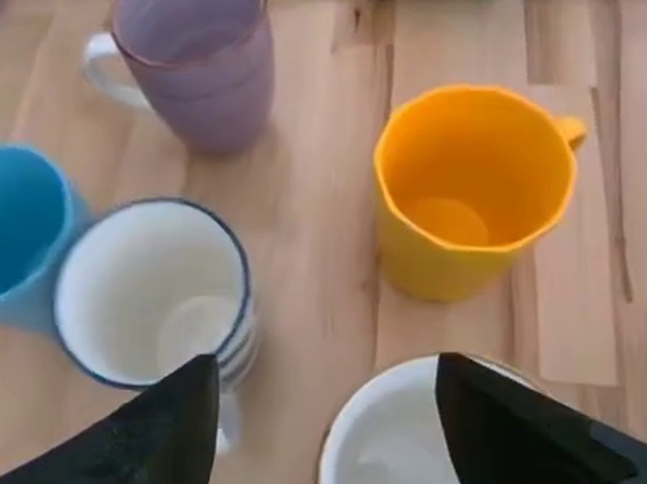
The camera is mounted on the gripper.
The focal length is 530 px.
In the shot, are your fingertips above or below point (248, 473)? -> above
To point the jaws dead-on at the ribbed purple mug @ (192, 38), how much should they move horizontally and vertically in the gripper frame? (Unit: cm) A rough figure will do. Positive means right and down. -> -6, -8
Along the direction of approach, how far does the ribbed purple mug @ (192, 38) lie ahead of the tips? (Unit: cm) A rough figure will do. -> 24
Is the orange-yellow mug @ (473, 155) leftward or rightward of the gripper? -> right
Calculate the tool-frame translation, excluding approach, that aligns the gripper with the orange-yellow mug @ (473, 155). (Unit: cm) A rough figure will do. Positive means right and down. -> 9, -2
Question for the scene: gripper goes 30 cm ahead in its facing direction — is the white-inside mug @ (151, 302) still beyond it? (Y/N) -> N
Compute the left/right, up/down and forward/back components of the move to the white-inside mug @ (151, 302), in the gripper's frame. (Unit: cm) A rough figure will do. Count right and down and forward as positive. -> -8, 5, 17
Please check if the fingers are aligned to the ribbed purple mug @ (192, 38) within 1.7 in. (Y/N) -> N
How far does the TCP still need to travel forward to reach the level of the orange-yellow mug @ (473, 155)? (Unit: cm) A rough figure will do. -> 20
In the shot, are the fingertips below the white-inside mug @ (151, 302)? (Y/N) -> Y
